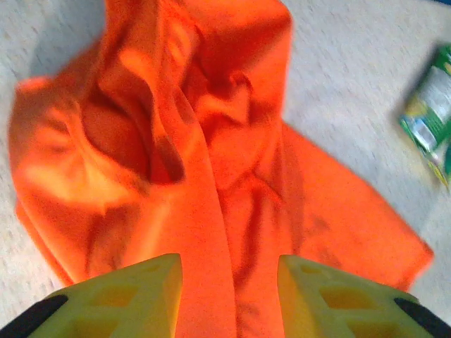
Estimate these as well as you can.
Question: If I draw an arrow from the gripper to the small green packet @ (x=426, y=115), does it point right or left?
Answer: right

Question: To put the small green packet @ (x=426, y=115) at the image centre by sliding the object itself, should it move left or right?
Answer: left

